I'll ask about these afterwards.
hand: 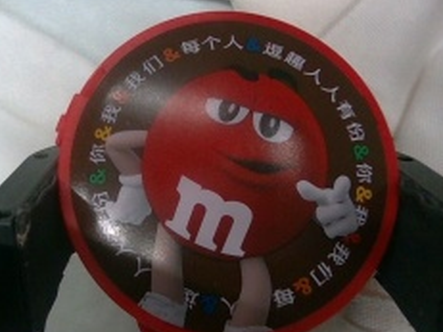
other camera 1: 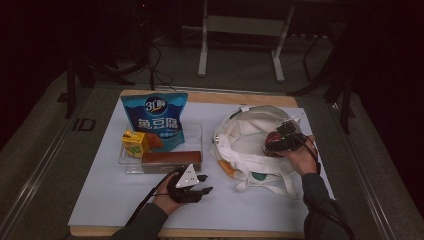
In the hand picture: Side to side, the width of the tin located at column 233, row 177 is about 7 cm.
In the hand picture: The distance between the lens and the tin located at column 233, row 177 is 8 cm.
